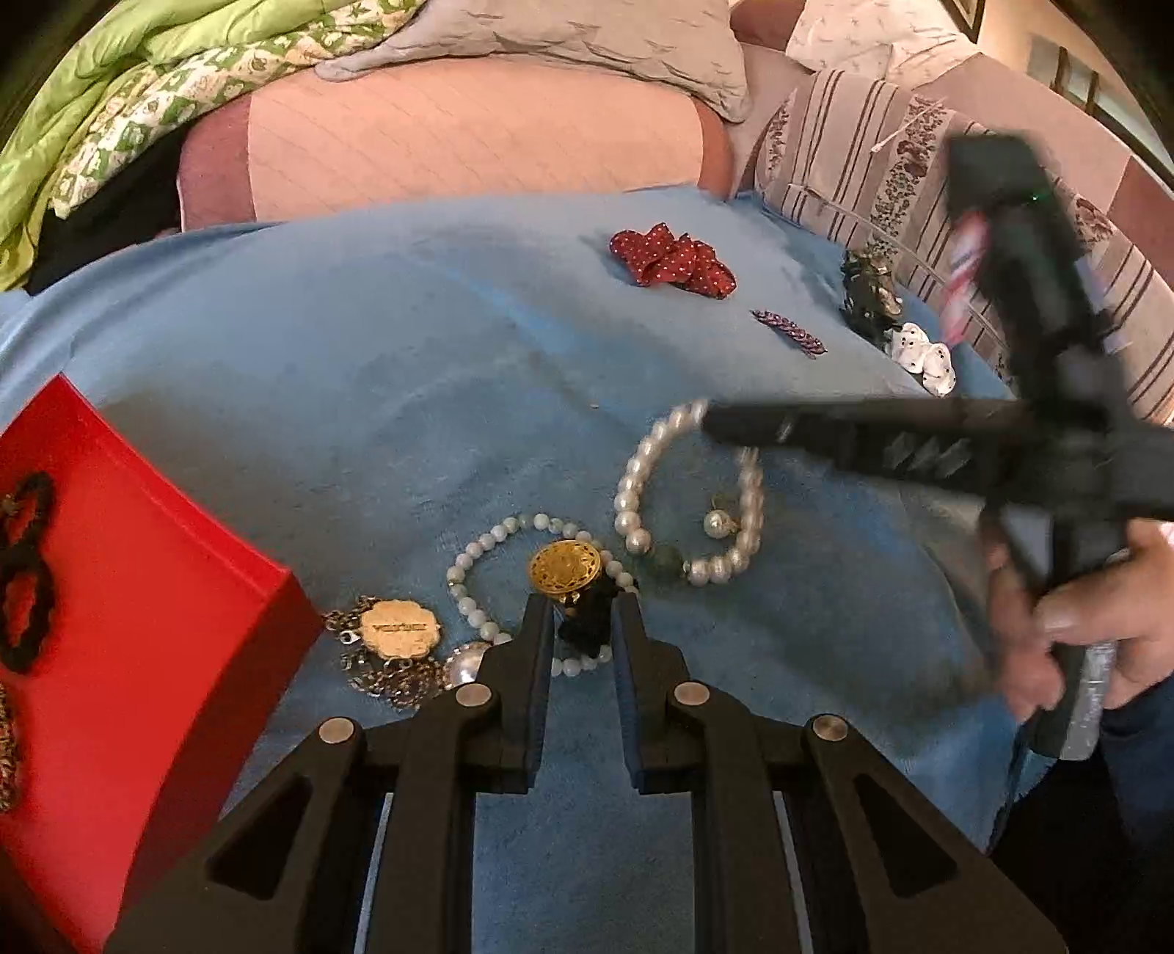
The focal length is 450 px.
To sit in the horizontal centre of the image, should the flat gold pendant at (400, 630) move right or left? right
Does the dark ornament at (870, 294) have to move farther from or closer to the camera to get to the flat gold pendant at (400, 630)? closer
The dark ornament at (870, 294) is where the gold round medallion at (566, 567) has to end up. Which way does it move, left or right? right
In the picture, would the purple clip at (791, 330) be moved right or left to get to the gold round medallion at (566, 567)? left
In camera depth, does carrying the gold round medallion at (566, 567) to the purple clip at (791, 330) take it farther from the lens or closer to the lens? farther
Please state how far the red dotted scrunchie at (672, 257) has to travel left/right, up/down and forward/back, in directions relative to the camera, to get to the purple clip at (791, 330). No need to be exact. 0.10 m right; 0.04 m down; 0.02 m forward
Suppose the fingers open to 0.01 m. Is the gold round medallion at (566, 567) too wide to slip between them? yes
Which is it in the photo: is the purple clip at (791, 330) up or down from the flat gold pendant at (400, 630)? up
